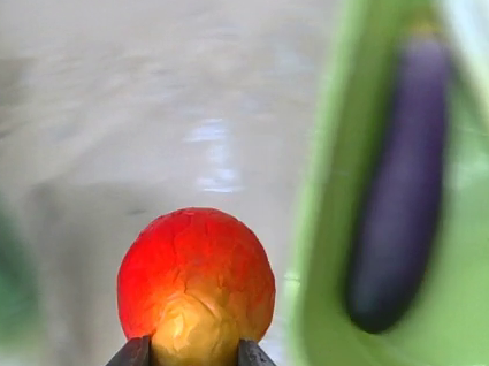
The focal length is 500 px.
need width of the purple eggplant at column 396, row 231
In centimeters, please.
3.8cm.

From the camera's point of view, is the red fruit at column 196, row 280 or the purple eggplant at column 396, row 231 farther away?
The purple eggplant.

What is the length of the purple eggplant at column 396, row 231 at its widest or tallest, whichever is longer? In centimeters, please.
17.1cm.

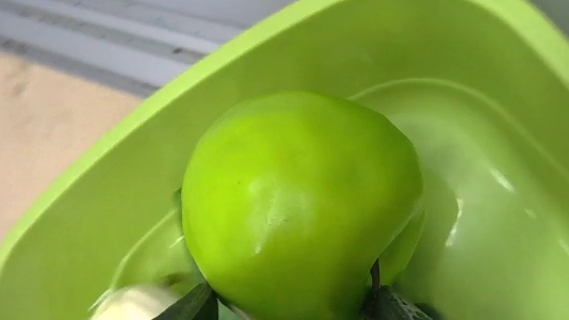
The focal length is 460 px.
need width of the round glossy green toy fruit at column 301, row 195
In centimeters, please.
7.3cm.

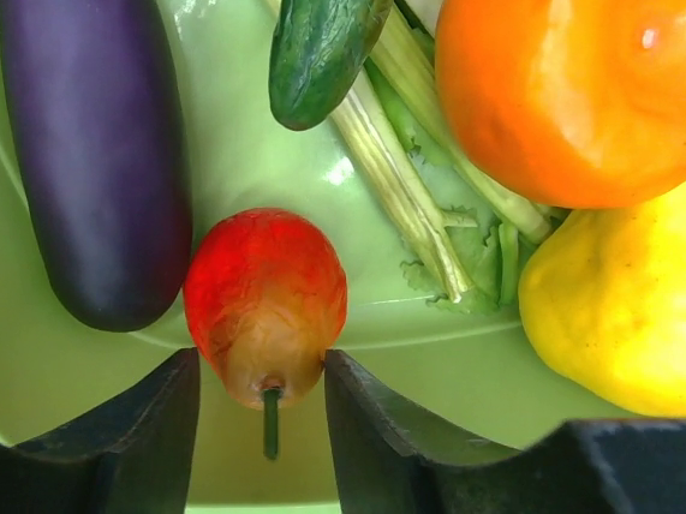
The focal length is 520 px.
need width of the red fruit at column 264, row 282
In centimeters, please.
5.1cm.

